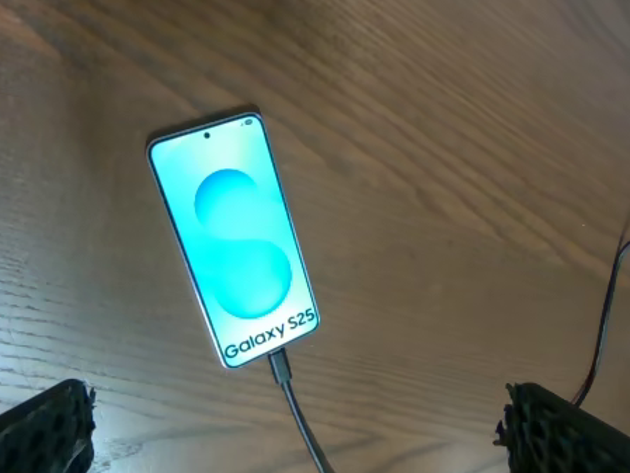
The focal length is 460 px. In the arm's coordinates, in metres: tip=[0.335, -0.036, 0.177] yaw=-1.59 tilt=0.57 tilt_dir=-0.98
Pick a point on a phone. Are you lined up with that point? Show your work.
Phone: at (211, 157)
Spot straight below the gripper: (143, 265)
Gap right in the picture ≈ 0.037 m
Gap up in the picture ≈ 0.061 m
Picture right, in the arm's axes = (cos(yaw), sin(yaw)) = (cos(-1.59), sin(-1.59)) = (-0.019, -1.000)
Picture up, in the arm's axes = (-sin(yaw), cos(yaw)) = (1.000, -0.019)
Move = gap right × picture right + gap up × picture up = 0.037 × (-0.019, -1.000) + 0.061 × (1.000, -0.019) = (0.060, -0.038) m
Goal = tip + move = (0.335, -0.036) + (0.060, -0.038) = (0.395, -0.074) m
Length of the move = √(0.060² + (-0.038)²) = 0.071 m
Lined up (within 0.02 m)? 0.071 ≥ 0.02, so no
